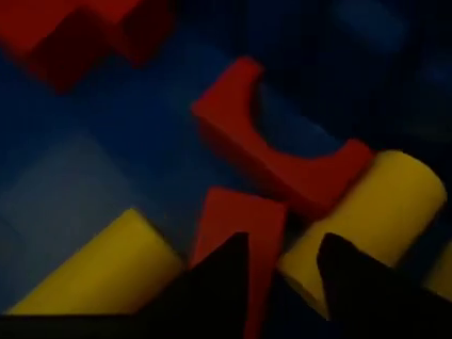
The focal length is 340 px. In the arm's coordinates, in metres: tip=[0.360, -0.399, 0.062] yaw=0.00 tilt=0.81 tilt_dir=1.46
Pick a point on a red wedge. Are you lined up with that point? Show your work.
Red wedge: pixel (247, 223)
Where the gripper would land if it went straight down: (287, 248)
Gap right in the picture ~ -0.012 m
Gap up in the picture ~ 0.008 m
Picture right, in the arm's axes = (cos(yaw), sin(yaw)) = (cos(0.00), sin(0.00)) = (1.000, 0.000)
Picture up, in the arm's axes = (-sin(yaw), cos(yaw)) = (0.000, 1.000)
Move = gap right * picture right + gap up * picture up = -0.012 * (1.000, 0.000) + 0.008 * (0.000, 1.000) = (-0.012, 0.008) m
Target = tip + move = (0.360, -0.399) + (-0.012, 0.008) = (0.348, -0.391) m
Distance to move = sqrt((-0.012)**2 + 0.008**2) = 0.014 m
Lined up (within 0.02 m)? 0.014 < 0.02, so yes
